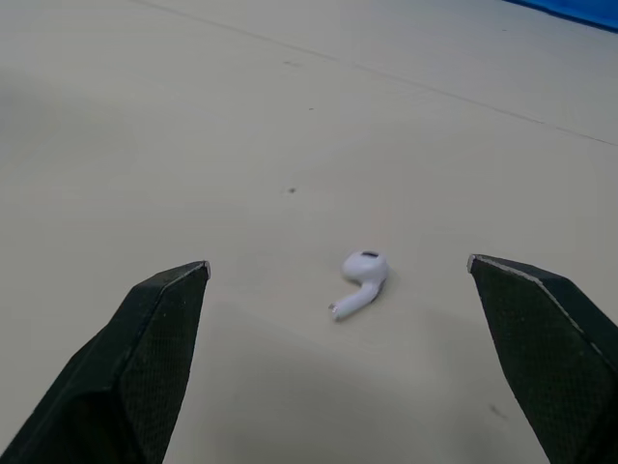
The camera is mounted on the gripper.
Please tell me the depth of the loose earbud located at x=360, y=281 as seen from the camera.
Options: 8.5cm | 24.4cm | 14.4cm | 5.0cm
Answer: 14.4cm
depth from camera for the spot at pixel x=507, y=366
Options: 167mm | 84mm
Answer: 84mm
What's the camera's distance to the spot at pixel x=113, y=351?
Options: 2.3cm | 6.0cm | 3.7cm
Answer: 6.0cm
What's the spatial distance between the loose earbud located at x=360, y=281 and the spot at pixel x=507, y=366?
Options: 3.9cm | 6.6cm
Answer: 6.6cm
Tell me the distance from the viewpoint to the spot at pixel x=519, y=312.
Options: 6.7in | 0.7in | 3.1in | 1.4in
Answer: 3.1in
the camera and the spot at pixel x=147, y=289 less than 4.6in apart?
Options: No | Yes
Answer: Yes
